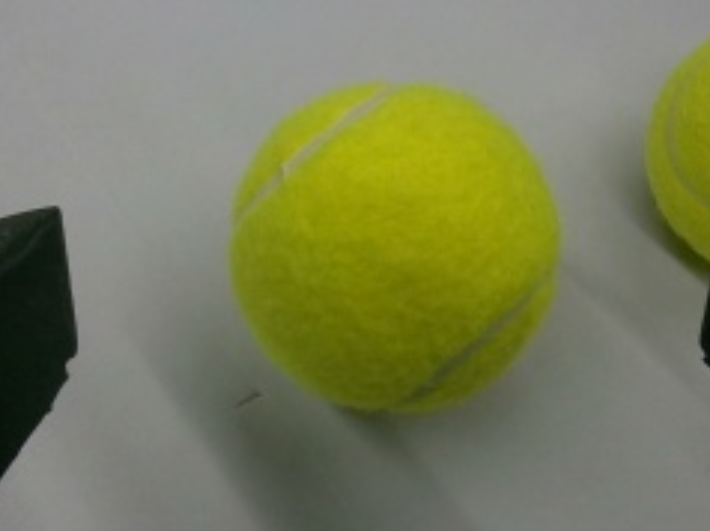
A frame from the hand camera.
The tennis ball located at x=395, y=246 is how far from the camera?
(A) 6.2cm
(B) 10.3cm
B
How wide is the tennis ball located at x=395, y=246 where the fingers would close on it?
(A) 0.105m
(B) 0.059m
B
